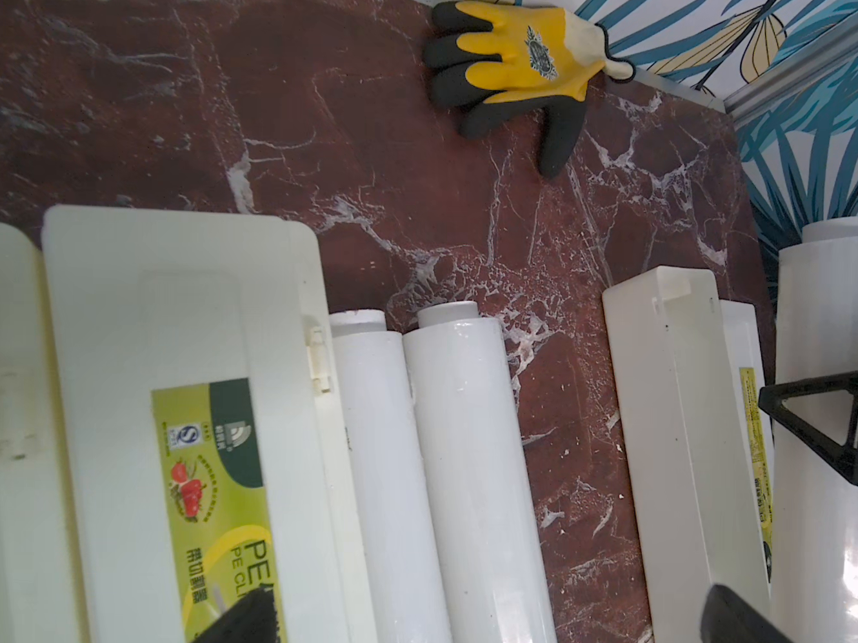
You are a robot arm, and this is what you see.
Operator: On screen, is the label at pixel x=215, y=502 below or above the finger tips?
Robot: In the 2D image, the label at pixel x=215, y=502 is above the finger tips.
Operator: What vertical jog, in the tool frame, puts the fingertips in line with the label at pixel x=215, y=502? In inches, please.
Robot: Move 0.9 in down.
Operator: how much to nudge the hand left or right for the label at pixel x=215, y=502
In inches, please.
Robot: About 3.8 in left.
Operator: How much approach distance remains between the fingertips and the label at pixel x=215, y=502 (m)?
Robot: I'd say 0.054 m.
